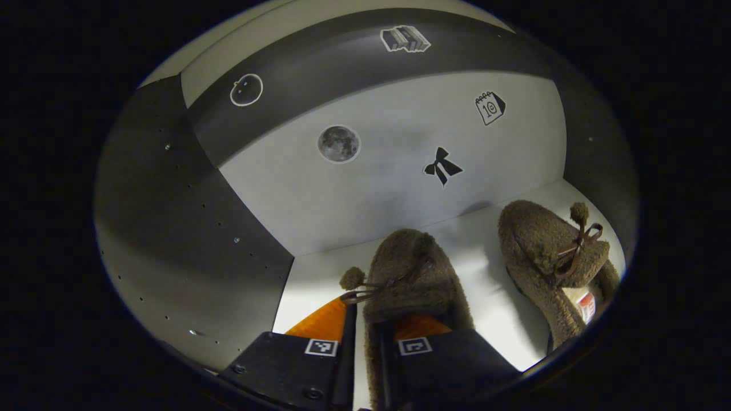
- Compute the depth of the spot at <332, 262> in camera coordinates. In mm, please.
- It's about 243 millimeters away.
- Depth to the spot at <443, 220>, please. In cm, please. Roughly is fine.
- 22 centimeters, roughly.
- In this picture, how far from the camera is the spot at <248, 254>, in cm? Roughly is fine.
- Close to 19 centimeters.
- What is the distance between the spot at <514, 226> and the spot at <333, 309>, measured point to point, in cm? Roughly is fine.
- Best guess: 16 centimeters.
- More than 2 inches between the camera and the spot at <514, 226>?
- yes
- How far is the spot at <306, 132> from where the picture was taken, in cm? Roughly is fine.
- The spot at <306, 132> sits about 15 centimeters away.
